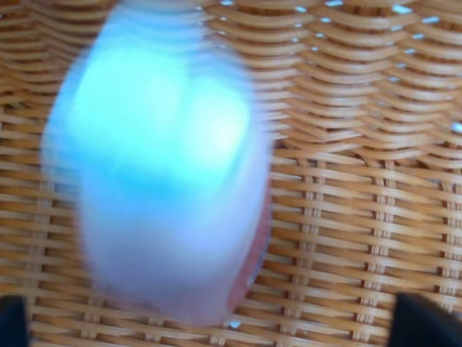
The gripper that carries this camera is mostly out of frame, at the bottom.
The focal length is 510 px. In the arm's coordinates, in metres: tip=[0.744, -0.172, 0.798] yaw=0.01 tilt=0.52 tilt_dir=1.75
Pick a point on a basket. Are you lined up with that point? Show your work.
Basket: pixel (362, 79)
Where the gripper would land: (225, 316)
Gap right in the image ~ 0.041 m
Gap up in the image ~ 0.067 m
Image right, in the arm's axes = (cos(yaw), sin(yaw)) = (cos(0.01), sin(0.01)) = (1.000, 0.010)
Image up, in the arm's axes = (-sin(yaw), cos(yaw)) = (-0.010, 1.000)
Move = gap right * image right + gap up * image up = 0.041 * (1.000, 0.010) + 0.067 * (-0.010, 1.000) = (0.040, 0.067) m
Goal = tip + move = (0.744, -0.172) + (0.040, 0.067) = (0.784, -0.105) m
Length of the move = sqrt(0.040**2 + 0.067**2) = 0.078 m
Lined up (within 0.02 m)? 0.078 >= 0.02, so no
